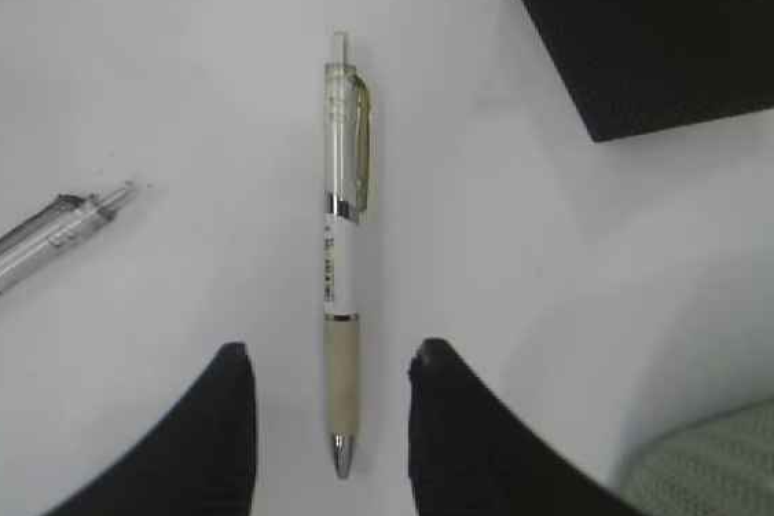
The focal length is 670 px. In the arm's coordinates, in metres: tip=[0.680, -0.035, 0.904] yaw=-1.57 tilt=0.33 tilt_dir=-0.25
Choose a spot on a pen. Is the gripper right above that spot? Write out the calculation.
Pen: pixel (348, 97)
Where the gripper would land: (296, 259)
Offset right in the picture: about 0.018 m
Offset up in the picture: about 0.055 m
Picture right, in the arm's axes = (cos(yaw), sin(yaw)) = (cos(-1.57), sin(-1.57)) = (0.001, -1.000)
Picture up, in the arm's axes = (-sin(yaw), cos(yaw)) = (1.000, 0.001)
Move = offset right * picture right + offset up * picture up = 0.018 * (0.001, -1.000) + 0.055 * (1.000, 0.001) = (0.055, -0.018) m
Target = tip + move = (0.680, -0.035) + (0.055, -0.018) = (0.735, -0.053) m
Length of the move = sqrt(0.055^2 + (-0.018)^2) = 0.058 m
Lined up (within 0.02 m)? 0.058 >= 0.02, so no
